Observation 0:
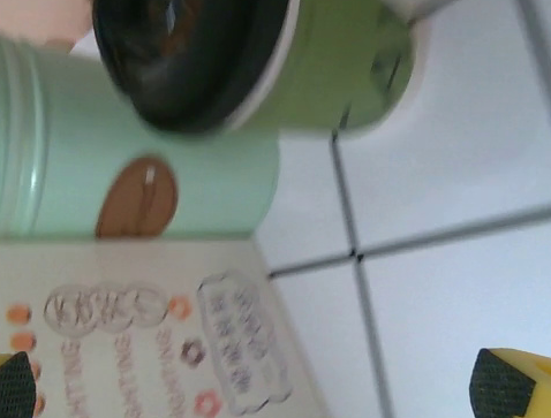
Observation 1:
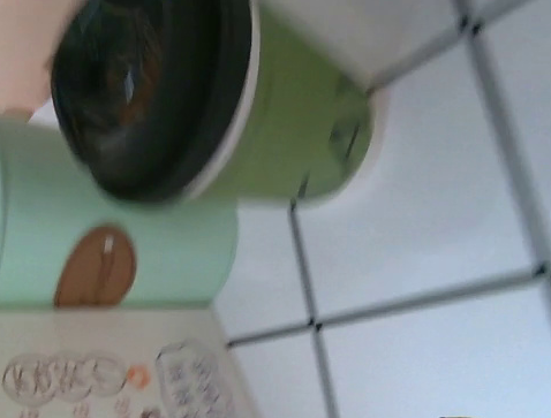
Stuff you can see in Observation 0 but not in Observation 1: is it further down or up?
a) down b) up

a)

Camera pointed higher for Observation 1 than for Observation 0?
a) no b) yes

b)

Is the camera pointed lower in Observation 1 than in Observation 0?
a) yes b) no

b)

